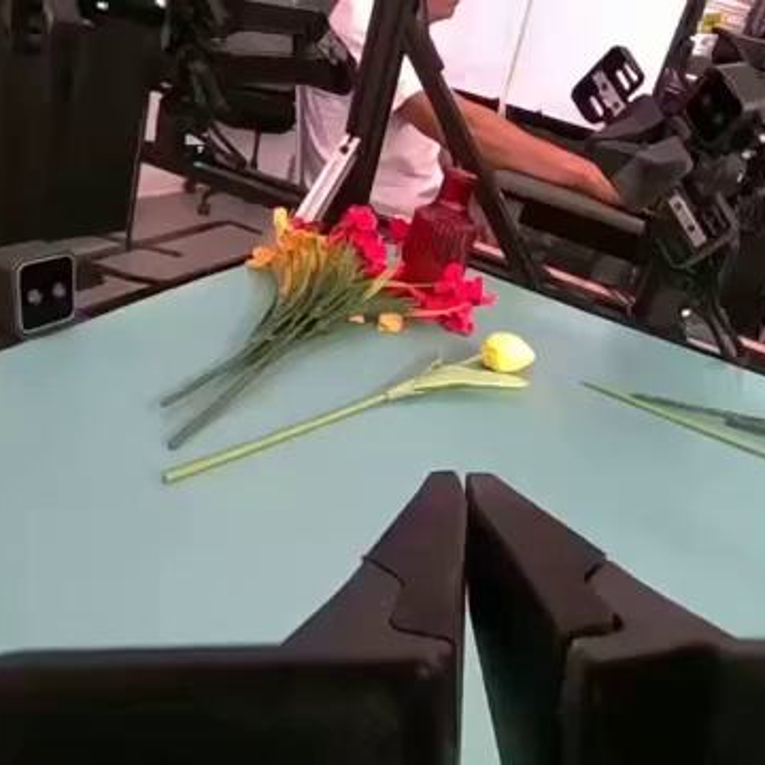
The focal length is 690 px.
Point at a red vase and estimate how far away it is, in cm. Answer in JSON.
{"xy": [443, 234], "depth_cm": 59.1}
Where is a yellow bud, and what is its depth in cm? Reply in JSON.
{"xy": [508, 353], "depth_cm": 53.7}
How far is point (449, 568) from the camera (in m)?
0.07
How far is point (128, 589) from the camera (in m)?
0.27
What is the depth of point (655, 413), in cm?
55.0
